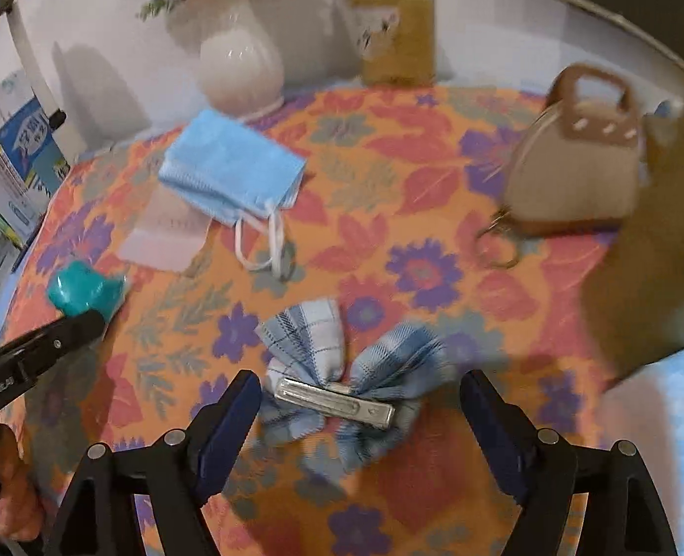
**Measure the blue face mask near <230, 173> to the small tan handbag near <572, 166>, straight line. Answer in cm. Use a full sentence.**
The estimated distance from the small tan handbag near <572, 166> to the blue face mask near <230, 173> is 20.6 cm.

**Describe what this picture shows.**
A gripper reaches over a colourful floral tablecloth holding a plaid bow with a metal clip, a blue face mask, a small tan bag-shaped pouch and a few other items.

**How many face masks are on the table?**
One

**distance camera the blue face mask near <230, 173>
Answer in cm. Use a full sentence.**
Along the camera's viewing axis, the blue face mask near <230, 173> is 18.3 cm out.

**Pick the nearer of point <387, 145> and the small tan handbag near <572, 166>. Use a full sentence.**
Looking at point <387, 145> and the small tan handbag near <572, 166>, the camera sits closer to the small tan handbag near <572, 166>.

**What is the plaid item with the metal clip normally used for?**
Holding or decorating hair

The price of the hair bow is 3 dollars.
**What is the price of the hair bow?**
The hair bow costs 3 dollars.

